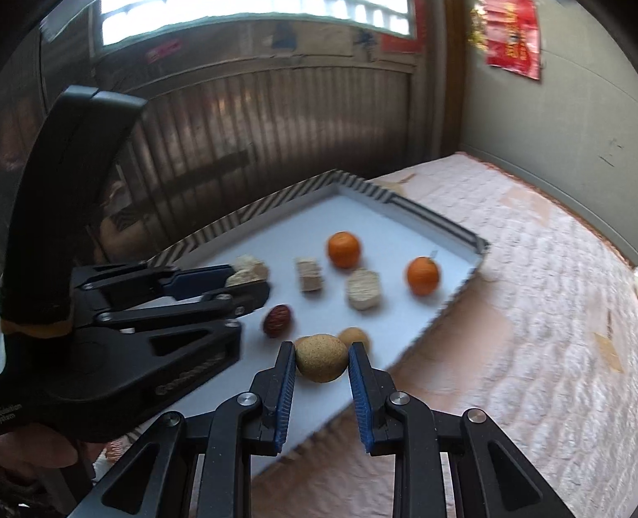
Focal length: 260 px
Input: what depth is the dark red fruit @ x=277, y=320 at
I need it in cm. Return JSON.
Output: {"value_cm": 18.5}
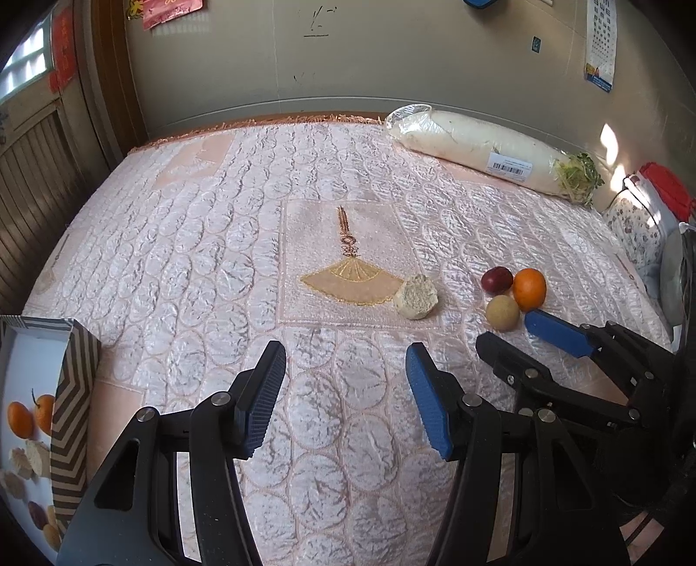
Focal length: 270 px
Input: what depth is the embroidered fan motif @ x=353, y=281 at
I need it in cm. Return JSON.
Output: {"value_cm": 18.9}
